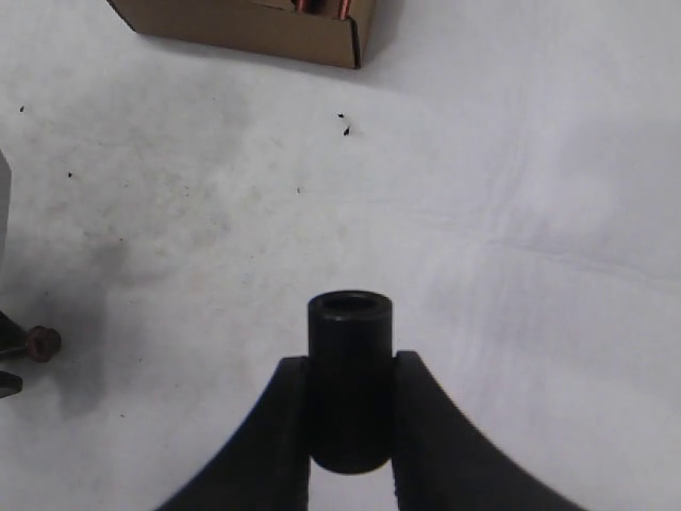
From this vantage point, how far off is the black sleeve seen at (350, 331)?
99 mm
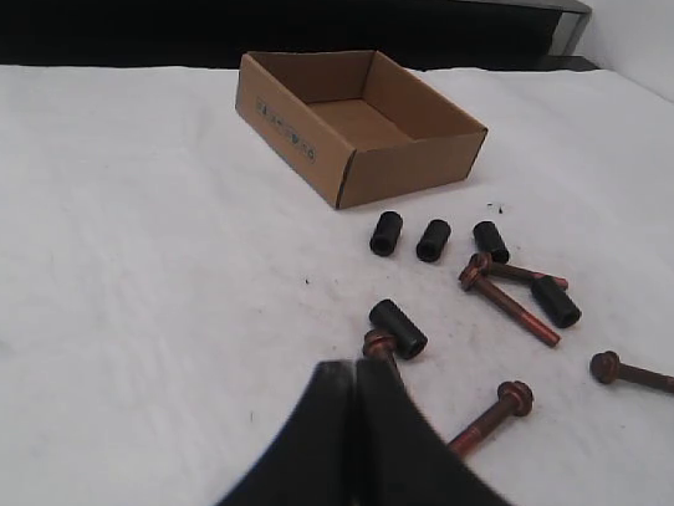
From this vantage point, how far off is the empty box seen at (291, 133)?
461 mm
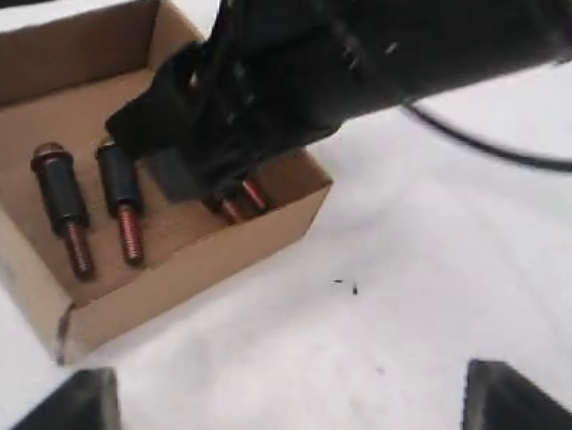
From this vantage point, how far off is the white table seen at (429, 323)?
387 mm
